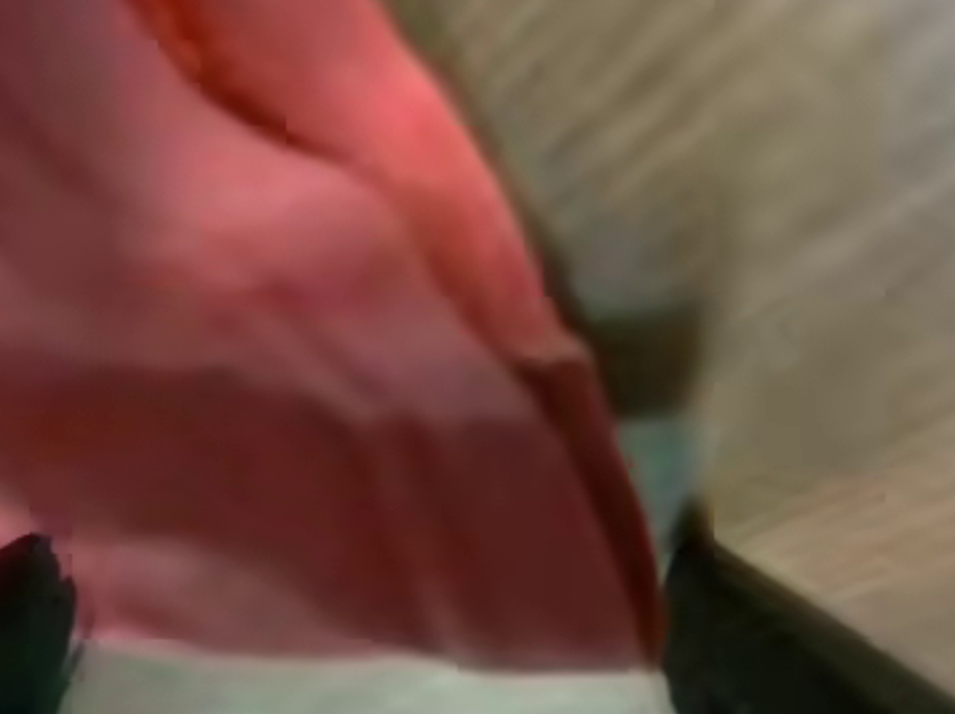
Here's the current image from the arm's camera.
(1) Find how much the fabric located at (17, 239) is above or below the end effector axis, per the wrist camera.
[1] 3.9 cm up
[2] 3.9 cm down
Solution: 1
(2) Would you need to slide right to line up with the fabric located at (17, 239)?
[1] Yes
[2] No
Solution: 2
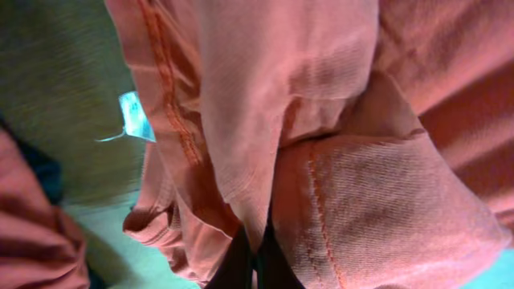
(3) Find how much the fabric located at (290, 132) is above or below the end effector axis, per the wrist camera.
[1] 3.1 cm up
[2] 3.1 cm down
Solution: 1
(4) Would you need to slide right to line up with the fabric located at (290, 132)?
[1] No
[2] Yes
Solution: 2
